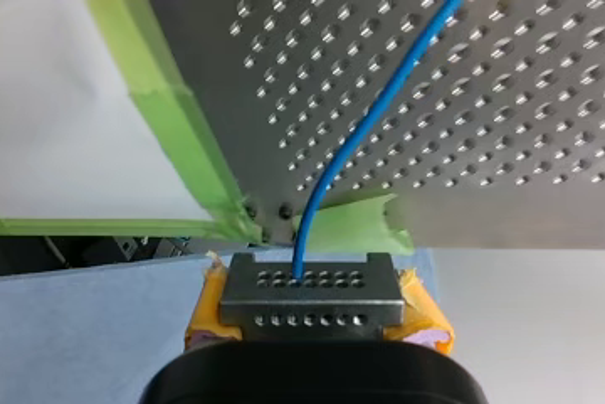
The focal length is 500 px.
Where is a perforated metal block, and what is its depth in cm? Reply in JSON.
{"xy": [313, 292], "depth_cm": 11.4}
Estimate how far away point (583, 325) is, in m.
0.712
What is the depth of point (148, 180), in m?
0.394
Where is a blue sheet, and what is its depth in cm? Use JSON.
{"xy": [69, 335], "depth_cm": 50.9}
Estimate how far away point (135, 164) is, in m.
0.381
